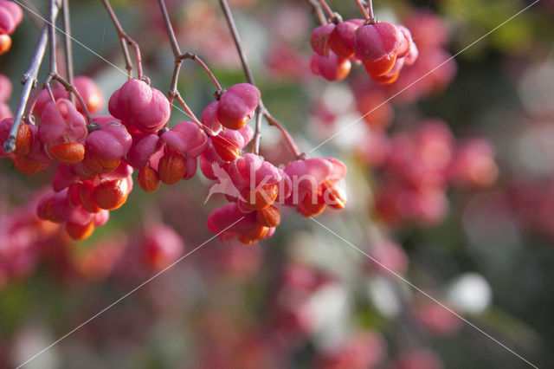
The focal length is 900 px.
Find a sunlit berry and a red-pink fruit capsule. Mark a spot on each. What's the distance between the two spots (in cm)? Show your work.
Sunlit berry: at (67, 152), depth ≈ 18.9 cm
Red-pink fruit capsule: at (140, 106), depth ≈ 19.1 cm
Gap in the image plane ≈ 1.8 cm
Depth gap = 19.1 - 18.9 = 0.2 cm
Straight-line distance = sqrt(gap in the image plane^2 + depth gap^2) = sqrt(1.8^2 + 0.2^2) = 1.8 cm
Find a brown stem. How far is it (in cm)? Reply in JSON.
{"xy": [70, 90], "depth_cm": 19.7}
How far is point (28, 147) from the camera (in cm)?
19.1
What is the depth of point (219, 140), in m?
0.199
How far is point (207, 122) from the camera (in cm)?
20.2
